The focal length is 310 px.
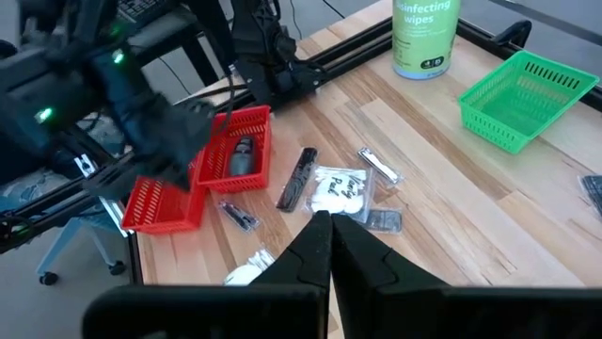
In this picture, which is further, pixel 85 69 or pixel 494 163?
pixel 494 163

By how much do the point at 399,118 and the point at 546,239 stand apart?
27.1 centimetres

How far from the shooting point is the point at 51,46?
0.839 feet

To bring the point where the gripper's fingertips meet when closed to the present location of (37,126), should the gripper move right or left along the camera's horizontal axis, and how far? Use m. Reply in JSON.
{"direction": "left", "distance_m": 0.230}

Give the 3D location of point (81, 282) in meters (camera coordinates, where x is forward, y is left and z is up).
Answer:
(1.465, 1.067, -0.542)

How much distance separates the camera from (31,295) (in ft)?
4.850

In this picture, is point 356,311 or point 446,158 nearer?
point 356,311

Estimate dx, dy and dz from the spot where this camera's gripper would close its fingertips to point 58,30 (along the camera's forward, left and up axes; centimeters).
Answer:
(14.5, 21.5, 13.7)

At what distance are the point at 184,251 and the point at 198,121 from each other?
23.8 cm

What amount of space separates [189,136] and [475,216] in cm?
37.5

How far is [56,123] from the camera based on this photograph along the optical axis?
263 millimetres

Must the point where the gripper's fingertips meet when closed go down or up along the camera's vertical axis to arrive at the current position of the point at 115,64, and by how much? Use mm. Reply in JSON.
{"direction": "up", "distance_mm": 122}

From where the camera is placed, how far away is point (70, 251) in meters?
1.582

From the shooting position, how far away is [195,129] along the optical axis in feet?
1.088

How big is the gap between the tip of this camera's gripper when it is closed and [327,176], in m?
0.366

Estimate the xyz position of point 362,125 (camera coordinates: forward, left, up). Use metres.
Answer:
(0.539, -0.109, 0.080)

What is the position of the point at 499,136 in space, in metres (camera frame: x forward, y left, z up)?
(0.438, -0.286, 0.051)

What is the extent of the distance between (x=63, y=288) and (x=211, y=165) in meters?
1.472

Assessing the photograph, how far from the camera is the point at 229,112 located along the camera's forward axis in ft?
1.832

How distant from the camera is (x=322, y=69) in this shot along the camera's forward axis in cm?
61.2

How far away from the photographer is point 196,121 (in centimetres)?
33.4

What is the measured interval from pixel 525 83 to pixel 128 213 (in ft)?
2.203

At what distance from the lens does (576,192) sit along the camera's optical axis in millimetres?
393

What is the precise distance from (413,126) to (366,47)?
0.756ft

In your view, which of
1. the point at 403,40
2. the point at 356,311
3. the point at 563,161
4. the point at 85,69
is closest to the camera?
the point at 356,311

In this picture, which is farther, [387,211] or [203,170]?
[203,170]

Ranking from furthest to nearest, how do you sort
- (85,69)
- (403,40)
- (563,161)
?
(403,40)
(563,161)
(85,69)
